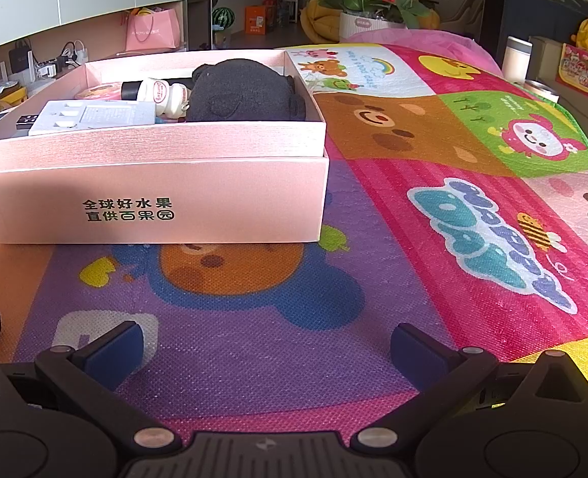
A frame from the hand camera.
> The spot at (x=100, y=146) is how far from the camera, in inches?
6.1in.
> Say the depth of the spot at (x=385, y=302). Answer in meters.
0.173m.
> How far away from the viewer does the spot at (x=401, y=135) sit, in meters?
0.343m.
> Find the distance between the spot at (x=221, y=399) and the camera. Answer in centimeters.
12.9cm.
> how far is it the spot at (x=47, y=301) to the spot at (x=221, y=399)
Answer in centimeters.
10.1cm.
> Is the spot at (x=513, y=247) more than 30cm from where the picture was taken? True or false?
False.
